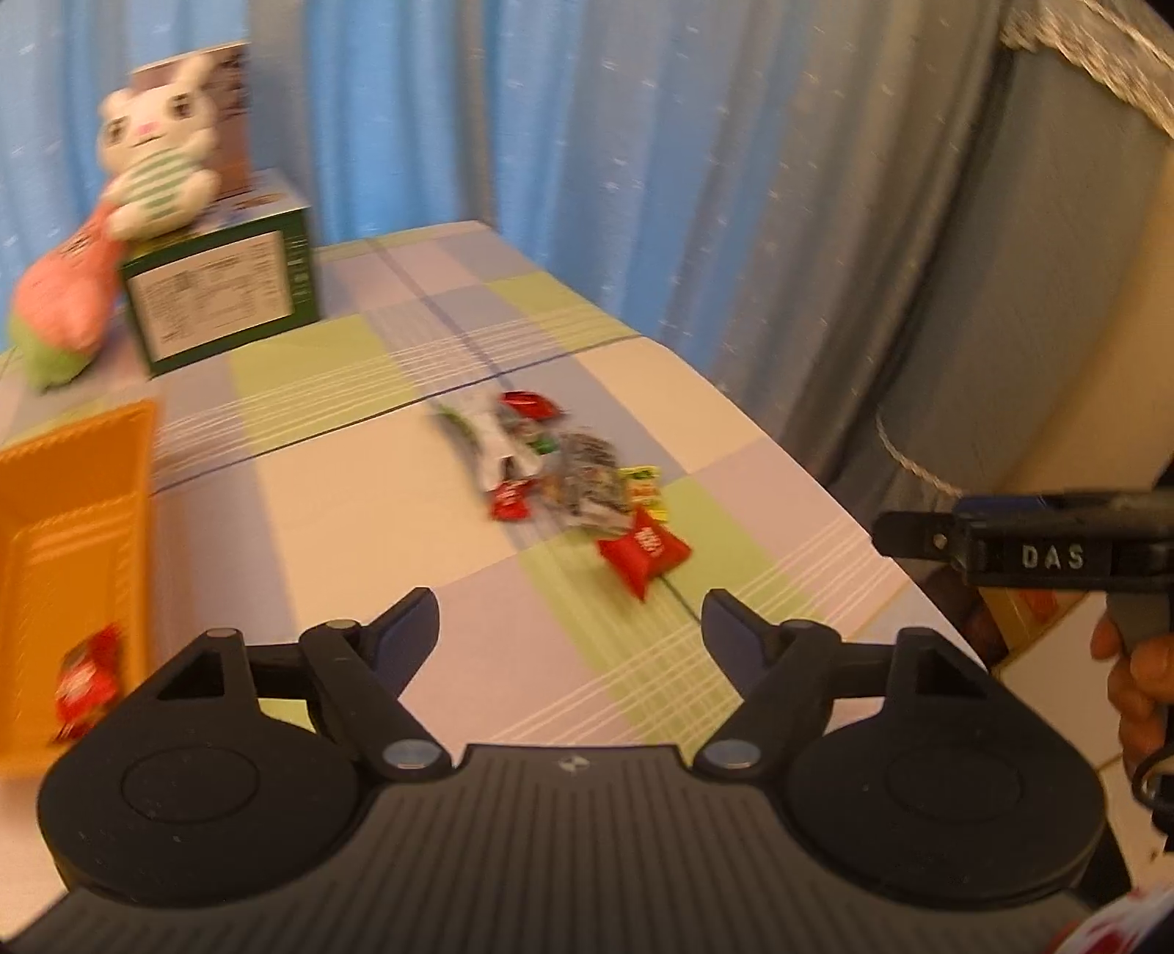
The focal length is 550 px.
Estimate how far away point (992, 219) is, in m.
0.771
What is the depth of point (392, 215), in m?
0.810
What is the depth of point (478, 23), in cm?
55.1
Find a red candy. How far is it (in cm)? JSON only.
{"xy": [532, 405], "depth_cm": 43.5}
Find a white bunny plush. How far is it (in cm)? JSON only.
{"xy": [156, 137], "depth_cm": 32.9}
